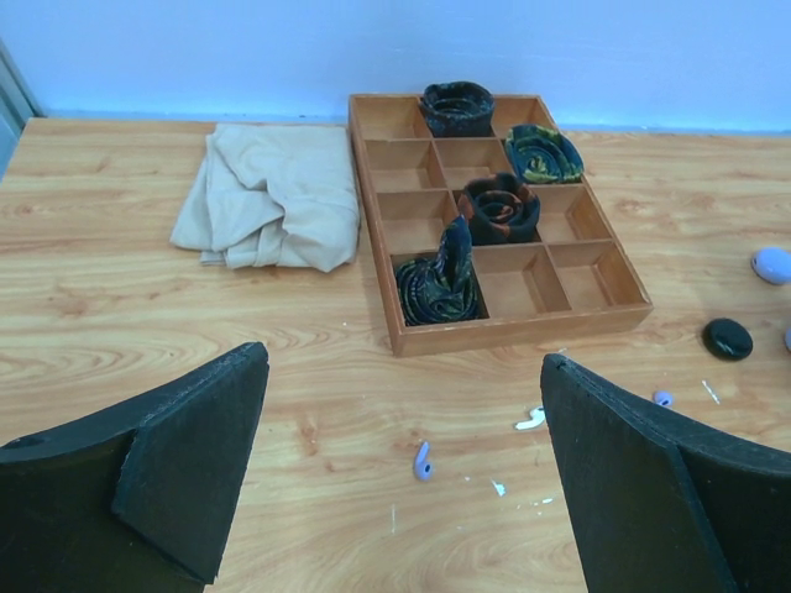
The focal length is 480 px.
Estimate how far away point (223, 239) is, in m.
0.47
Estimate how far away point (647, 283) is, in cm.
55.7
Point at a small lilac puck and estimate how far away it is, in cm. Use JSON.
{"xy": [768, 258], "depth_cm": 57.9}
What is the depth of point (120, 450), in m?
0.07
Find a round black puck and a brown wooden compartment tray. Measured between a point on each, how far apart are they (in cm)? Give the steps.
Round black puck: at (726, 339), depth ≈ 50.3 cm
Brown wooden compartment tray: at (591, 295), depth ≈ 53.1 cm
Offset across the image ≈ 14.0 cm
Depth offset = 53.1 − 50.3 = 2.8 cm
Straight-line distance = √(offset across the image² + depth offset²) = √(14.0² + 2.8²) = 14.3 cm
